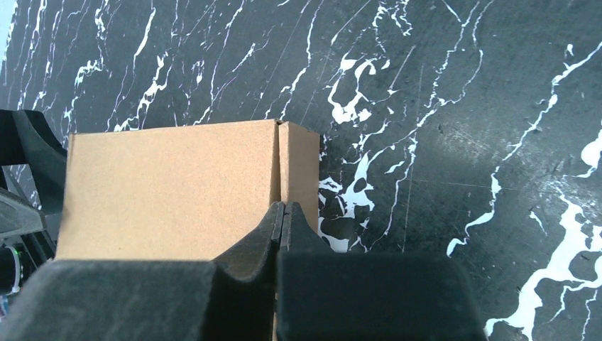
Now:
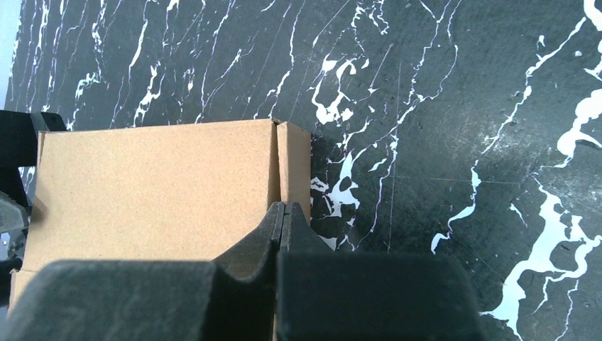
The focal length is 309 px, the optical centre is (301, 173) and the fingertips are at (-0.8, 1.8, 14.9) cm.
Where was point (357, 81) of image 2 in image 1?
[376, 81]
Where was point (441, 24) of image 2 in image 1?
[467, 28]
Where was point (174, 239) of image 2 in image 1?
[183, 235]
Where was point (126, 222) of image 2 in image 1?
[142, 219]
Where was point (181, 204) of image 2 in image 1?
[190, 202]
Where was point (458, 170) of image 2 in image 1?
[477, 176]
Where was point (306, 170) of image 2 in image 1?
[313, 171]
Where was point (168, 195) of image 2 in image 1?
[179, 193]
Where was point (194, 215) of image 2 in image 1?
[201, 213]
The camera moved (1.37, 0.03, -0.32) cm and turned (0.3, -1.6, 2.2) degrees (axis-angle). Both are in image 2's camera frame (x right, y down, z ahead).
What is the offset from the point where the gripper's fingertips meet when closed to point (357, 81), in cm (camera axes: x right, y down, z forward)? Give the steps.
Same point in image 1: (376, 81)
Lens distortion: small
With the camera's turn undone = (376, 81) rotated by (-0.3, 1.6, -2.2) degrees = (381, 79)
Disparity in x = 381 - 357 = 24 px
Pixels from centre = 381 - 301 = 80 px
Depth = (focal length × move right - pixels from centre × move ahead) / disparity = (309 × 1.37 - 80 × (-0.32)) / 24 = (423.33 - (-25.6)) / 24 = 448.93 / 24 = 18.7 cm
Right of the camera = (x - centre x) × depth / focal length = (357 - 301) × 18.7 / 309 = 3.4 cm
Down from the camera = (y - centre y) × depth / focal length = (81 - 173) × 18.7 / 309 = -5.6 cm
Offset = (right, down, depth) - fingertips = (3.4, -5.6, 18.7) - (-0.8, 1.8, 14.9) = (4.2, -7.4, 3.8) cm
Would the fingertips close on that exact spot? no
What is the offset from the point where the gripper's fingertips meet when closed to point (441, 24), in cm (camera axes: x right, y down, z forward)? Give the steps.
Same point in image 1: (467, 28)
Lens distortion: small
With the camera's turn undone = (467, 28) rotated by (-0.3, 1.6, -2.2) degrees = (472, 21)
Disparity in x = 472 - 441 = 31 px
Pixels from centre = 472 - 301 = 171 px
Depth = (focal length × move right - pixels from centre × move ahead) / disparity = (309 × 1.37 - 171 × (-0.32)) / 31 = (423.33 - (-54.72)) / 31 = 478.05 / 31 = 15.4 cm
Right of the camera = (x - centre x) × depth / focal length = (441 - 301) × 15.4 / 309 = 7.0 cm
Down from the camera = (y - centre y) × depth / focal length = (24 - 173) × 15.4 / 309 = -7.4 cm
Offset = (right, down, depth) - fingertips = (7.0, -7.4, 15.4) - (-0.8, 1.8, 14.9) = (7.8, -9.2, 0.5) cm
Would the fingertips close on that exact spot? no
